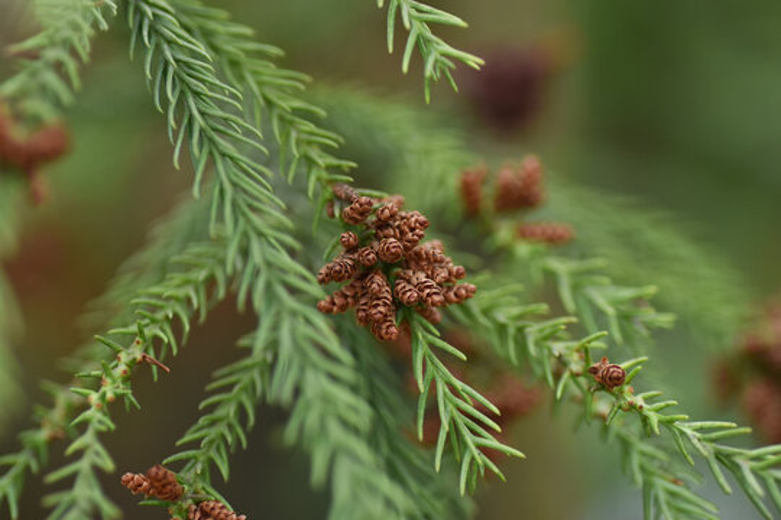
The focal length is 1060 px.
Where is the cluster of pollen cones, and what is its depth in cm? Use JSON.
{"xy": [389, 266], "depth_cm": 22.7}
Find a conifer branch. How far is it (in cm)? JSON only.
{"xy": [453, 406], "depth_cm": 21.6}
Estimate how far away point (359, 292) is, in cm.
22.2
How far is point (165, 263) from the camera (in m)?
0.270
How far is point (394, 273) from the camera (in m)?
0.226
